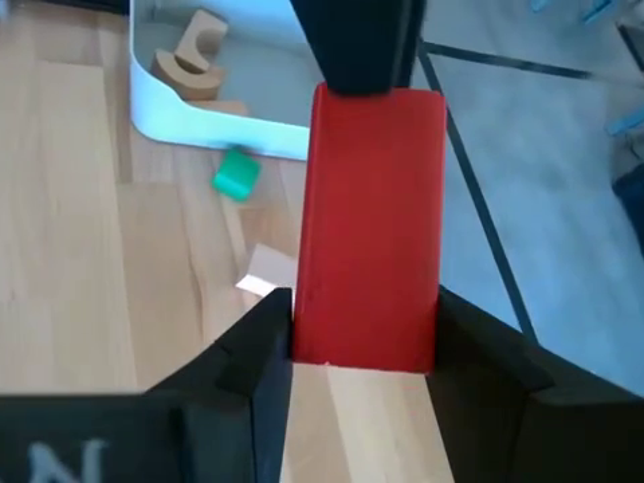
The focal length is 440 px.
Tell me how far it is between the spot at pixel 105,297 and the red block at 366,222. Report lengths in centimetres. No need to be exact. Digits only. 26
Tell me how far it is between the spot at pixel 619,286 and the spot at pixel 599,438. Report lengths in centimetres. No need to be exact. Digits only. 253
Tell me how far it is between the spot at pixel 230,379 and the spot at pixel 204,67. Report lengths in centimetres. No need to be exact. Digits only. 35
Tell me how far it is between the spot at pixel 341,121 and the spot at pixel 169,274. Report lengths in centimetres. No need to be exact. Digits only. 26
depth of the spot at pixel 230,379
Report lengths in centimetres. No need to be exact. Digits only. 6
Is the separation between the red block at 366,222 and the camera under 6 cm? Nope.
